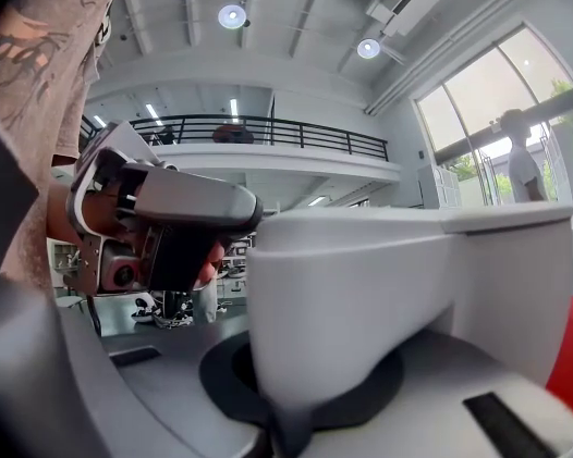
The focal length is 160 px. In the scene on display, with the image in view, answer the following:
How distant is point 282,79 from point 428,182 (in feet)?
12.718

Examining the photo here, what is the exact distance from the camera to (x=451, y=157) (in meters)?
2.069

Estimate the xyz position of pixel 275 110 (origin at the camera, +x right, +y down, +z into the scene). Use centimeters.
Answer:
(-31.9, -258.1, 310.7)

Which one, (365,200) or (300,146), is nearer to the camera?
(300,146)

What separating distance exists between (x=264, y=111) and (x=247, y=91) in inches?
31.39

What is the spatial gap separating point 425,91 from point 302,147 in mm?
3241

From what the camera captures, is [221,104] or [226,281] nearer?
[226,281]

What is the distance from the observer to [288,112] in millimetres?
3126

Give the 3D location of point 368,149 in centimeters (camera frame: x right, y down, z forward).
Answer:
(189.7, -187.6, 328.4)

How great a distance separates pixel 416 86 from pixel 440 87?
0.557 m

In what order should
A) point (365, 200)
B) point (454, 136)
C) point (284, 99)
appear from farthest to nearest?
point (365, 200) → point (284, 99) → point (454, 136)

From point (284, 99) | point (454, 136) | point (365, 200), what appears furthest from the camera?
point (365, 200)

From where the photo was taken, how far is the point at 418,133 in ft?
8.018

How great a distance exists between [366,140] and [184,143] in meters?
3.933

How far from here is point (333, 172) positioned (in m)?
2.955

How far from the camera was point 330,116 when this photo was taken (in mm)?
3238

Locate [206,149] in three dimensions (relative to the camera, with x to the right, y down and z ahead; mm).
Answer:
(-1400, -1327, 2538)

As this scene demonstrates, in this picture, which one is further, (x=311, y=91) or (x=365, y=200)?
(x=365, y=200)

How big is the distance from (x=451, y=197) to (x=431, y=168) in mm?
587

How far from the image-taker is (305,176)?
3.337 meters

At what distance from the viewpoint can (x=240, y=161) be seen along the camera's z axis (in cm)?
268.9

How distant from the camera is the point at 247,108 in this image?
4112 mm

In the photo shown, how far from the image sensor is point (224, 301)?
251.5cm
